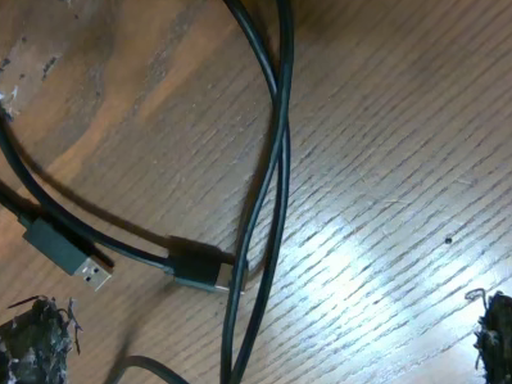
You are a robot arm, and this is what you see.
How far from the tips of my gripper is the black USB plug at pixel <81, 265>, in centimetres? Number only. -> 11.5
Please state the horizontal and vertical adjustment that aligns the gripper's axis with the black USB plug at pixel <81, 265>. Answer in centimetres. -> left by 7.9 / down by 3.4
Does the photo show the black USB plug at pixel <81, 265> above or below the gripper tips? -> above
